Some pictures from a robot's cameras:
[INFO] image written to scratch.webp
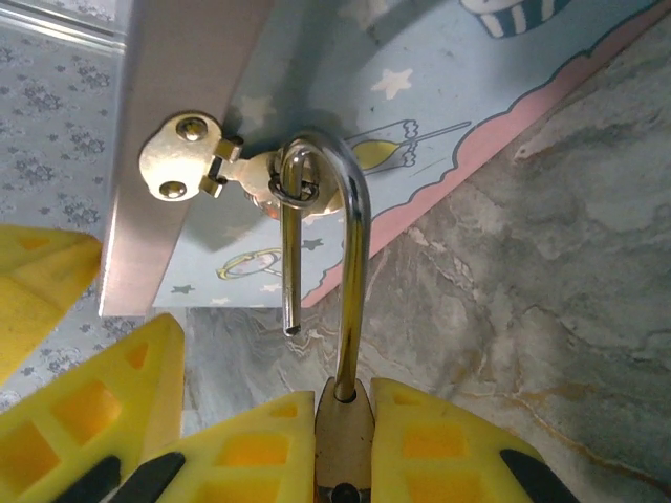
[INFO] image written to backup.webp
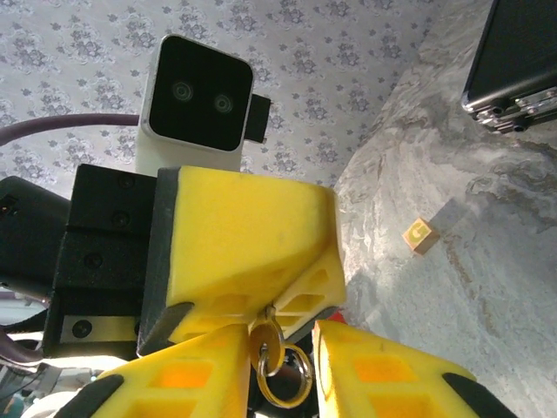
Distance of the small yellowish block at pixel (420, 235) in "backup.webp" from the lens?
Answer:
366 millimeters.
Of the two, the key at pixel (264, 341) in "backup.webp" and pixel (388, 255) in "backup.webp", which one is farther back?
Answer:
Pixel (388, 255) in "backup.webp".
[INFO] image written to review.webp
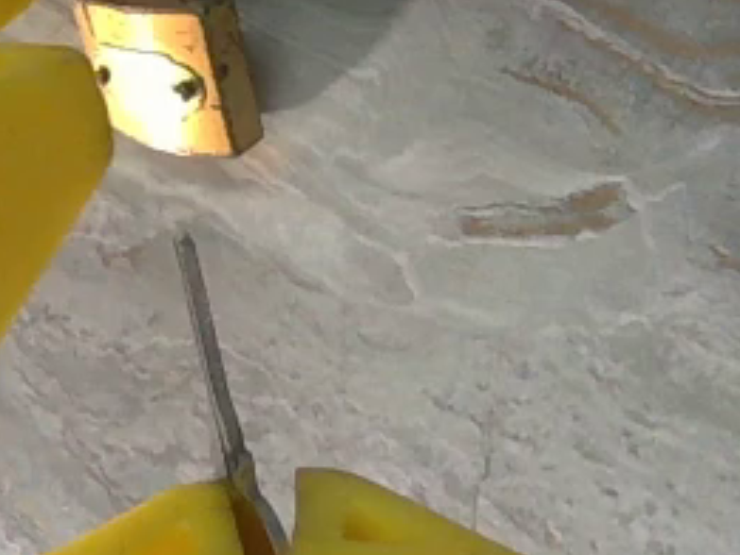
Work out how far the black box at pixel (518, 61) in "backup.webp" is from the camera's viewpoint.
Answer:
288 millimeters.
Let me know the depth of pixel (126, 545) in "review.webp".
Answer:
81 millimeters.
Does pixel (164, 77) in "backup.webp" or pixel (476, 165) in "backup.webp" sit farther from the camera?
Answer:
Pixel (476, 165) in "backup.webp".
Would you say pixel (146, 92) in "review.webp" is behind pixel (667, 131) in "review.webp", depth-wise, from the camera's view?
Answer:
Yes.
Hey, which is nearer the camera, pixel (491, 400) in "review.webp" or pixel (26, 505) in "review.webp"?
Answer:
Pixel (491, 400) in "review.webp".
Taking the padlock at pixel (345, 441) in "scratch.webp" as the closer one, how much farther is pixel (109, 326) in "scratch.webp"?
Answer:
554 millimeters.
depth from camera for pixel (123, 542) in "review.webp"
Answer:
82 millimeters.
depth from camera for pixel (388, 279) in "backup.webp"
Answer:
398 millimeters.
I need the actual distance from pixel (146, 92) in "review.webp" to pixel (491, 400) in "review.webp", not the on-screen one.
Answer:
68 millimeters.
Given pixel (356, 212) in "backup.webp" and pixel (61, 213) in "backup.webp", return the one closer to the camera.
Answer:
Pixel (61, 213) in "backup.webp".
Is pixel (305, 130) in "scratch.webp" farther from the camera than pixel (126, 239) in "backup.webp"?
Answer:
No.
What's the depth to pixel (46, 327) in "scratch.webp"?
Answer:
114 millimeters.
